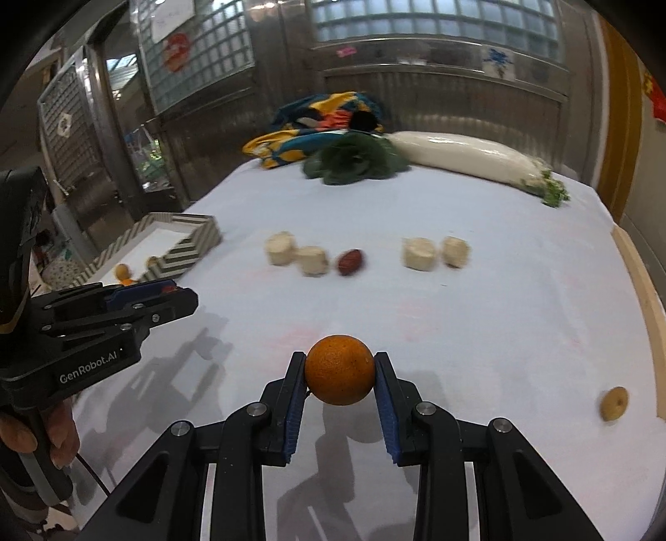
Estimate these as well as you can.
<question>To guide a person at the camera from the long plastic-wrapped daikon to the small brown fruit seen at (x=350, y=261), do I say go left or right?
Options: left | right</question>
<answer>left</answer>
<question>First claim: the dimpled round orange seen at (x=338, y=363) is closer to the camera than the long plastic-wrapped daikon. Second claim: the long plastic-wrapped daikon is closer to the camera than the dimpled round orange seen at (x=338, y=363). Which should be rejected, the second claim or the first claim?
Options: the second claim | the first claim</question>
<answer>the second claim</answer>
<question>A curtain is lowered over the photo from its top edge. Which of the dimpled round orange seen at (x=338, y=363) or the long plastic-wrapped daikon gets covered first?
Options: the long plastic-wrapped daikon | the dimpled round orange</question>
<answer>the long plastic-wrapped daikon</answer>
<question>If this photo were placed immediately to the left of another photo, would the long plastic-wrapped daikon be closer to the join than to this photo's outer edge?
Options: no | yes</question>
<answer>yes</answer>
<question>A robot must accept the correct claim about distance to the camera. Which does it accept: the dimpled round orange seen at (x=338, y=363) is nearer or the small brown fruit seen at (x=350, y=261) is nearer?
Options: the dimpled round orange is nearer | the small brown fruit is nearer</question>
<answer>the dimpled round orange is nearer</answer>
